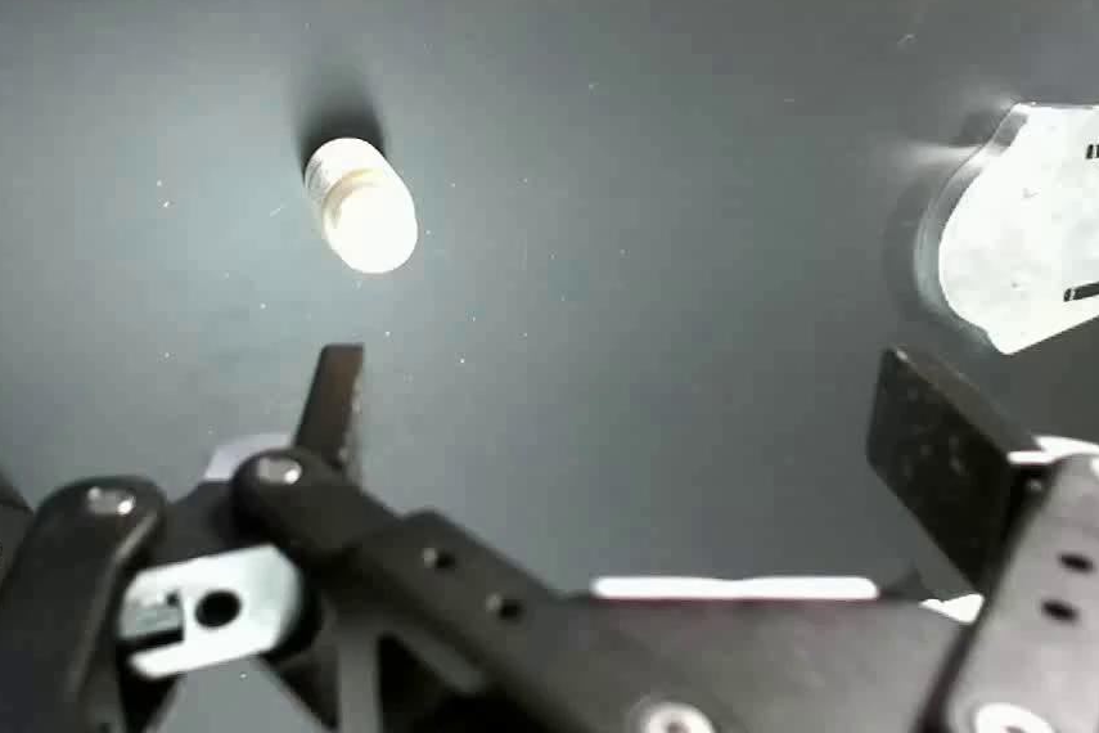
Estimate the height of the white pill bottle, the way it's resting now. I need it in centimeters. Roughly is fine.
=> 12 centimeters.
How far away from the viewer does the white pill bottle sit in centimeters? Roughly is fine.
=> 46 centimeters.
